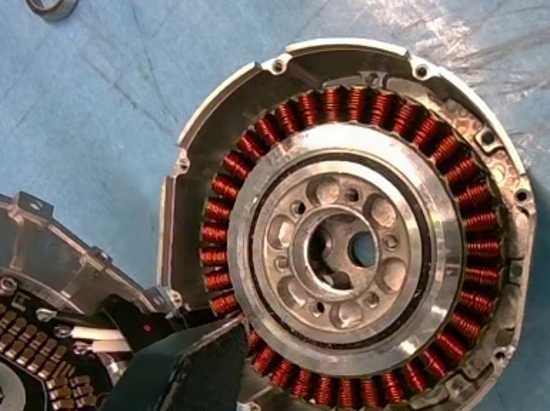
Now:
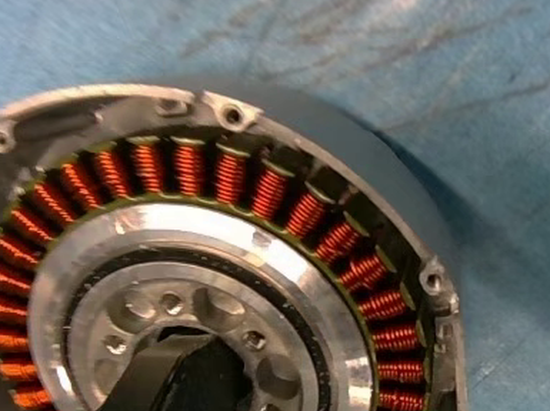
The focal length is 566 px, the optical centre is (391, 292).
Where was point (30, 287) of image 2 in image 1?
[248, 175]
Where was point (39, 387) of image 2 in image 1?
[220, 253]
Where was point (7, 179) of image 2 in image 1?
[265, 102]
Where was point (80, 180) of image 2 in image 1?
[310, 108]
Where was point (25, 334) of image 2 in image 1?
[228, 210]
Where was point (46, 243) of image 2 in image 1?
[272, 145]
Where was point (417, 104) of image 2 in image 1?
[529, 122]
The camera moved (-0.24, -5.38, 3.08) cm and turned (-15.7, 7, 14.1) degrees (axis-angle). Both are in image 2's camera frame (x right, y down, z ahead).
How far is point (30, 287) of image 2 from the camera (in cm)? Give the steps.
In image 1: (248, 175)
Lens distortion: too large to triangulate
Estimated depth ~ 9.5 cm
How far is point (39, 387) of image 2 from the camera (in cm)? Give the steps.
In image 1: (220, 253)
Lens distortion: too large to triangulate
Estimated depth ~ 10.6 cm
